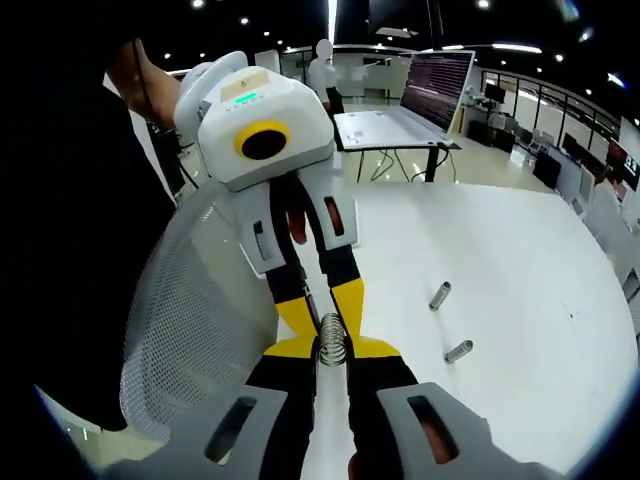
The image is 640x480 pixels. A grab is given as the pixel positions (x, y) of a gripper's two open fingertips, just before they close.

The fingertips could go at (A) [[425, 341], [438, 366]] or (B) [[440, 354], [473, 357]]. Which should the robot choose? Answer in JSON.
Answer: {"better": "B", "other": "misses"}

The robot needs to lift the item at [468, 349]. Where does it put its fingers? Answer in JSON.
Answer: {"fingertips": [[450, 341], [464, 364]]}

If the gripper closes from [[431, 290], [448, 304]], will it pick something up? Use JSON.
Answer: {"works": true}

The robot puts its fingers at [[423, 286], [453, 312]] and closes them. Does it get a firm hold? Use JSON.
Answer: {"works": true}

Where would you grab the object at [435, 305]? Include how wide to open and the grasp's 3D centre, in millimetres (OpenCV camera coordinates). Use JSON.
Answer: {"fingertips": [[428, 292], [451, 302]], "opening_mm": 38, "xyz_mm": [157, 75, 262]}

